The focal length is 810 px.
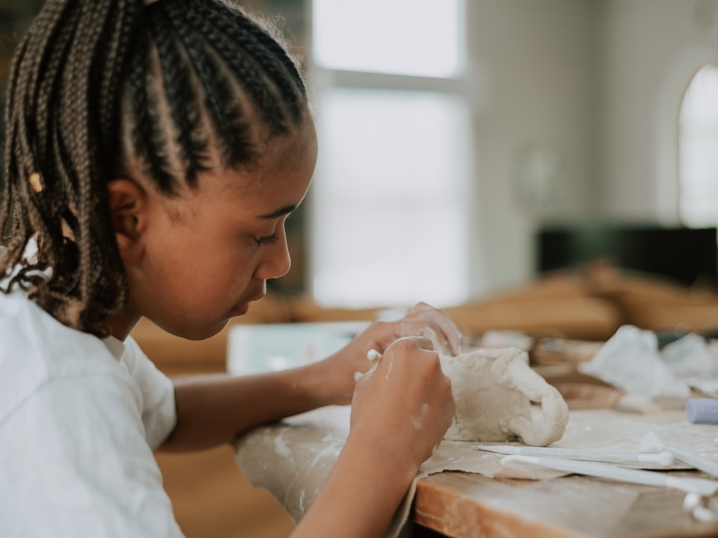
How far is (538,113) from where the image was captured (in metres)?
7.27

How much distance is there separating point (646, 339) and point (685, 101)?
19.7ft

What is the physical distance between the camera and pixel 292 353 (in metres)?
1.36

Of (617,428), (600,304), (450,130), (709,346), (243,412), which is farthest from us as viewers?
(450,130)

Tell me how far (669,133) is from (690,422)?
252 inches

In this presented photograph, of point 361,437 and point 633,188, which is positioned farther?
point 633,188

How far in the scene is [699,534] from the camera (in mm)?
427

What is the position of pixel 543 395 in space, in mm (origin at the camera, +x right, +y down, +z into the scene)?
(157, 108, 691)

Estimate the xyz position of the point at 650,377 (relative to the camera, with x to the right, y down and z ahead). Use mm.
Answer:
(375, 139, 1040)

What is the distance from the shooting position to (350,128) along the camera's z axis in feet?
21.2

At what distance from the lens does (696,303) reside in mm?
3217

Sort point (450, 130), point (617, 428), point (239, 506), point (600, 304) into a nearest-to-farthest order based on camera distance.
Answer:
point (617, 428) < point (239, 506) < point (600, 304) < point (450, 130)

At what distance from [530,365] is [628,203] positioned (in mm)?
6394

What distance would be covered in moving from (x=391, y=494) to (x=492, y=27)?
691cm

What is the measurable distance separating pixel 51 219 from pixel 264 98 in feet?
0.67

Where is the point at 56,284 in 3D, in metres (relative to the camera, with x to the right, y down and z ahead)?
(-0.25, 0.01, 0.66)

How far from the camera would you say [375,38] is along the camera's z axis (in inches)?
258

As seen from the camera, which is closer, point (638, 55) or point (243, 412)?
point (243, 412)

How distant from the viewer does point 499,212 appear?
7.03 m

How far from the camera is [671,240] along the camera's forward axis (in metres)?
5.86

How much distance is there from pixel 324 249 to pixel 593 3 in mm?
3476

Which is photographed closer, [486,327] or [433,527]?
[433,527]

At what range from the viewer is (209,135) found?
0.67 meters
